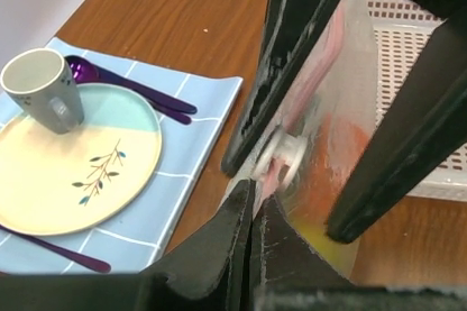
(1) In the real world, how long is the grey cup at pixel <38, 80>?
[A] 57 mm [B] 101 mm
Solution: [B]
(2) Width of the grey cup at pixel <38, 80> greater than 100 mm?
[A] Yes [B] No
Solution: [B]
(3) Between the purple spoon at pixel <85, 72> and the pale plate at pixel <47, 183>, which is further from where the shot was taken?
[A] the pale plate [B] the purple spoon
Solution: [B]
